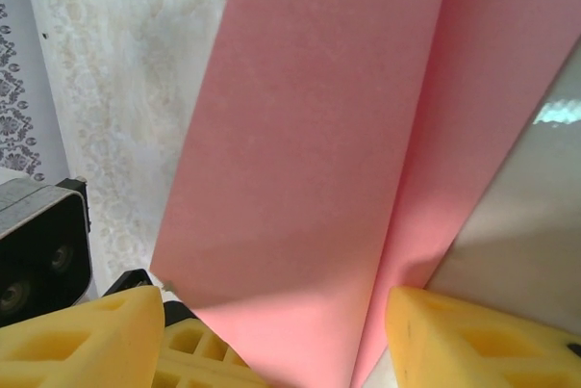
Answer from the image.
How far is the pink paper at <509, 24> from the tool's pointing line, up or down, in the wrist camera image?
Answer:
6.5cm up
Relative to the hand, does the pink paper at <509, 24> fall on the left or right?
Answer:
right
